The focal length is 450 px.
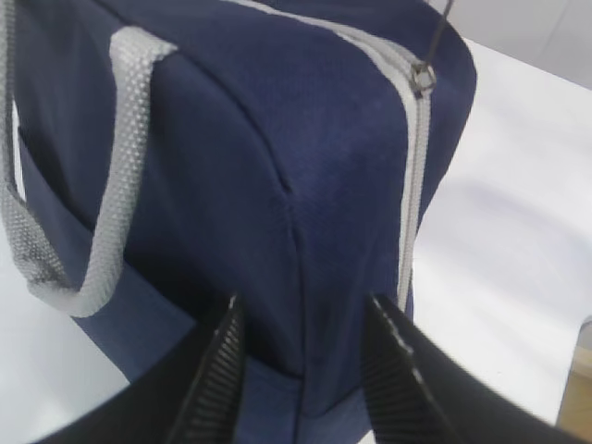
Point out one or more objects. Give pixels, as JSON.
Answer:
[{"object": "bag", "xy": [230, 184]}]

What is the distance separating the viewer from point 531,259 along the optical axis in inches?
17.24

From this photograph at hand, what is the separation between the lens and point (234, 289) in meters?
0.136

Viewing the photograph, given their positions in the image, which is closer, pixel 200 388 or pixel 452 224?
pixel 200 388

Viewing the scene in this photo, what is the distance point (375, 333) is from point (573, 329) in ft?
1.196

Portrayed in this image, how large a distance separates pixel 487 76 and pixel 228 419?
2.386 ft

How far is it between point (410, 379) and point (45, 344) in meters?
0.279

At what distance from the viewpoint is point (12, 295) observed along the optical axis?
0.307 metres

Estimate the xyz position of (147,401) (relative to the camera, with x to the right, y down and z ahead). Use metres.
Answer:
(-0.023, 0.030, 0.071)

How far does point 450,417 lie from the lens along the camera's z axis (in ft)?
0.218

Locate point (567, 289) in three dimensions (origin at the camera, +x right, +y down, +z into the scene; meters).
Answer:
(0.247, 0.075, 0.419)

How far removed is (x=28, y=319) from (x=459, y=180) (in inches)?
16.73

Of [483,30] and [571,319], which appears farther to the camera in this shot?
[483,30]

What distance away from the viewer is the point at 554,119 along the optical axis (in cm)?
64.0

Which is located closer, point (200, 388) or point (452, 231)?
point (200, 388)

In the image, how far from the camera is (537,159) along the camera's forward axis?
563 mm

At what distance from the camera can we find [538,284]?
417 mm

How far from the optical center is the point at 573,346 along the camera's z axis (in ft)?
1.235
